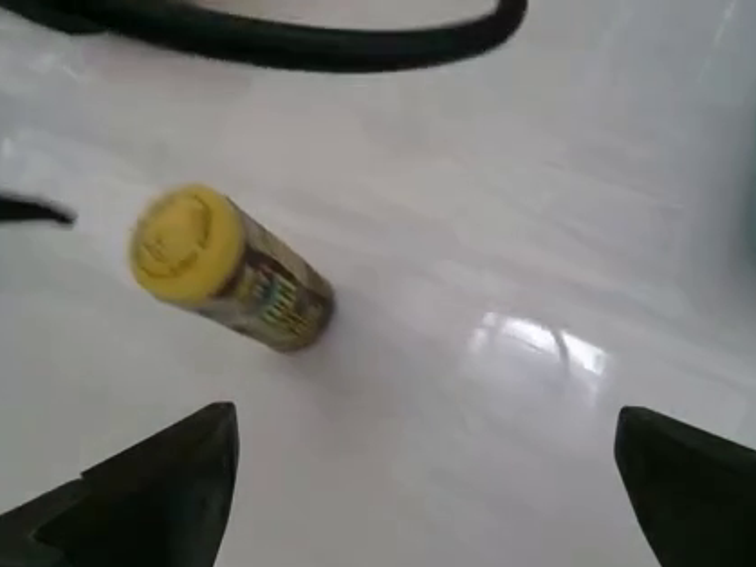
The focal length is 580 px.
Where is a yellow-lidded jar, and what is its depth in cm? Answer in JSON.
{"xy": [213, 264], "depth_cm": 23.0}
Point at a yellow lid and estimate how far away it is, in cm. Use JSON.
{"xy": [190, 228], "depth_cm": 23.0}
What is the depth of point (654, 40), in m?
0.298
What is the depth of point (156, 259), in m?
0.230
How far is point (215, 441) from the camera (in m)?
0.092
